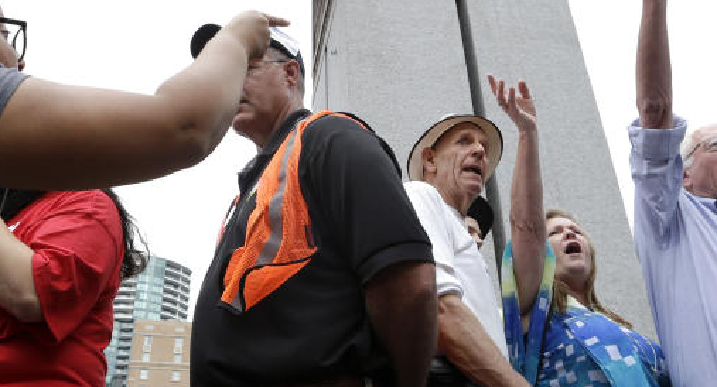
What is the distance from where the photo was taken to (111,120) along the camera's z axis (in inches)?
36.3

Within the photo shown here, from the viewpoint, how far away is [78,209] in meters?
1.81

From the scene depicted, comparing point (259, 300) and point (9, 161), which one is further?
point (259, 300)

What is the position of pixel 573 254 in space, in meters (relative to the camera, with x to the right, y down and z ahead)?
(0.85, 0.25, 2.80)

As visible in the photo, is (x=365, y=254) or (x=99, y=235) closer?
(x=365, y=254)

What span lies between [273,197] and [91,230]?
1.69 feet

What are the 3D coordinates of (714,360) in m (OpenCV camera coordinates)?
(1.12, 0.53, 2.23)

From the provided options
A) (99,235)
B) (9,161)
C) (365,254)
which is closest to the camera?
(9,161)

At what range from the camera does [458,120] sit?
8.82 ft

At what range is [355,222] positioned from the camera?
60.4 inches

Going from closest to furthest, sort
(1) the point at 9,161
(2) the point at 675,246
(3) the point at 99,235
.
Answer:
(1) the point at 9,161 → (3) the point at 99,235 → (2) the point at 675,246

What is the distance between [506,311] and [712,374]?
656mm

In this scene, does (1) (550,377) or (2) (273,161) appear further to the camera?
(1) (550,377)

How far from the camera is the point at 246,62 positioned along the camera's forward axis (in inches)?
46.9

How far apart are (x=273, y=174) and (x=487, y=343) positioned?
0.72 m

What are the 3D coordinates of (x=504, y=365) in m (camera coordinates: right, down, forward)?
(0.39, 0.46, 1.86)

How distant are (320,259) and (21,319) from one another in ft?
2.25

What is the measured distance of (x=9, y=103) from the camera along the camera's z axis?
3.02 ft

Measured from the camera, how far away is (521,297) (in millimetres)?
2488

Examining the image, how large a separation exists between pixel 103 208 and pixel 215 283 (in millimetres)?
393

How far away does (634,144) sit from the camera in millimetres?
2410

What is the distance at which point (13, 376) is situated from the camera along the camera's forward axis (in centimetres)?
155

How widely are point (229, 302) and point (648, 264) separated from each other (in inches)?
67.0
